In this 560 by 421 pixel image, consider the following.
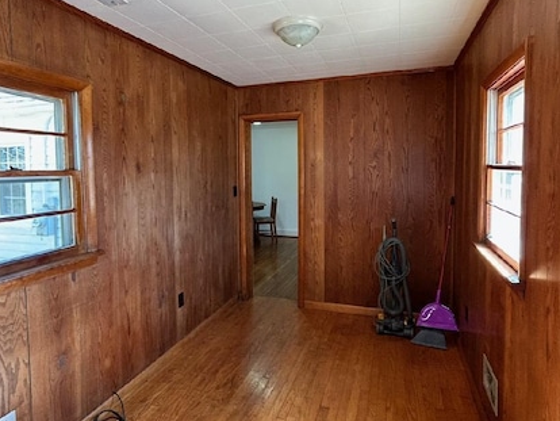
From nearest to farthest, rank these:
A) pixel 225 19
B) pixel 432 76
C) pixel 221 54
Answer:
pixel 225 19 < pixel 221 54 < pixel 432 76

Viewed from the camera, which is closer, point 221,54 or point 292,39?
point 292,39

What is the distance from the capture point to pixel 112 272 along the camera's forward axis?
7.97 feet

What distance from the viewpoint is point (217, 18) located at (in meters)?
2.18

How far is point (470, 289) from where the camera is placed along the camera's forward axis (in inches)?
109

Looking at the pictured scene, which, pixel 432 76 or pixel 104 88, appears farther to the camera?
pixel 432 76

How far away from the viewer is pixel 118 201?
7.99ft

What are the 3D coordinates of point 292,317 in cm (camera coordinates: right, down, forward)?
(13, 110, 385)

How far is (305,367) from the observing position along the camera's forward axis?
291 cm

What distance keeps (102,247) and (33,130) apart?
0.81 m

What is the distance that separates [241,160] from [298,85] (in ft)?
3.44

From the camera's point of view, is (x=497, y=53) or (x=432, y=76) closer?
(x=497, y=53)

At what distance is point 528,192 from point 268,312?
9.69ft

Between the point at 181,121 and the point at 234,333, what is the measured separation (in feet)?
6.62

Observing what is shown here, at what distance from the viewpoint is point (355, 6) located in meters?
2.04

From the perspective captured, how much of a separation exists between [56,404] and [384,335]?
2580mm

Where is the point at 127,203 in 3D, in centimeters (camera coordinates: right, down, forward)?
(-108, -6, 253)

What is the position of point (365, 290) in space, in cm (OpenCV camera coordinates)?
(90, 82, 389)

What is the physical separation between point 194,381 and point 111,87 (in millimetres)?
2156

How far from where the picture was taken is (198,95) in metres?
3.36

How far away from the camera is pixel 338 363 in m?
2.96

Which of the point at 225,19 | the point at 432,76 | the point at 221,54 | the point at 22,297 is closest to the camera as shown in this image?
the point at 22,297

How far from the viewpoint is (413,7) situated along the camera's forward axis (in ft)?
6.84
